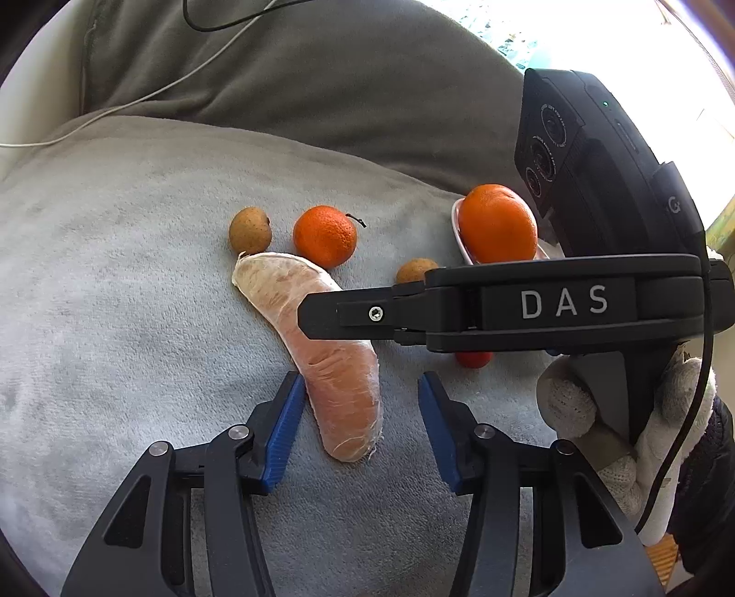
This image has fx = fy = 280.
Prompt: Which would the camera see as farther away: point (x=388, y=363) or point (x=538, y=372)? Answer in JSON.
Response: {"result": "point (x=538, y=372)"}

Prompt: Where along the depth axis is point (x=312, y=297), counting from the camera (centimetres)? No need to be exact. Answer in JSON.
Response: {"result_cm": 10}

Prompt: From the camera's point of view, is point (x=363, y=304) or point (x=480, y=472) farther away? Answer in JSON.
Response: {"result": "point (x=363, y=304)"}

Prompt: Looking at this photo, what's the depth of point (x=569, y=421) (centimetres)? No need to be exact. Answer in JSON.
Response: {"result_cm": 8}

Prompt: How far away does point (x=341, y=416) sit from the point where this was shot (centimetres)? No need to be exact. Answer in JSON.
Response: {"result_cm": 11}

